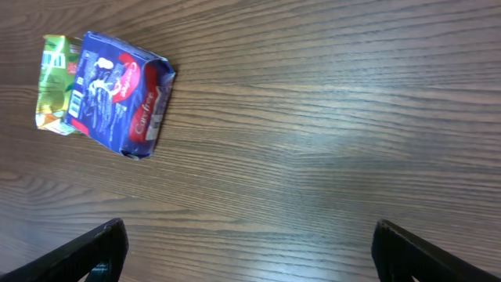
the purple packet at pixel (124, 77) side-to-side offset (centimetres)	14.5 left
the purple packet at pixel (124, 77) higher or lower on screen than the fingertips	higher
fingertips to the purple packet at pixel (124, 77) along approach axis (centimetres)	22.2
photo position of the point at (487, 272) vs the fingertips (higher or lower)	lower
